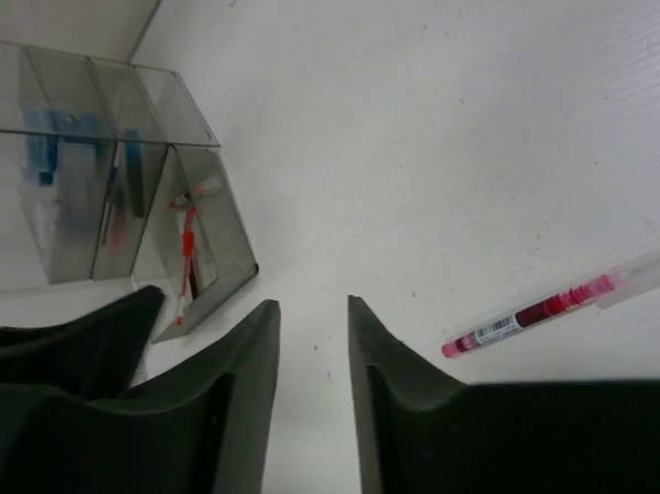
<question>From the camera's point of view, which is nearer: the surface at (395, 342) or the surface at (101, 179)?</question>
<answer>The surface at (395, 342).</answer>
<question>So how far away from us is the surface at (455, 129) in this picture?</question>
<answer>0.270 m.</answer>
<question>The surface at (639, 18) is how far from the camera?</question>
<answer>0.195 m.</answer>
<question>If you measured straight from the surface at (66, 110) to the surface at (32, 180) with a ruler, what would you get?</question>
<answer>0.108 m.</answer>
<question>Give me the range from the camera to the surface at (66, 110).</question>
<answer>0.444 m.</answer>
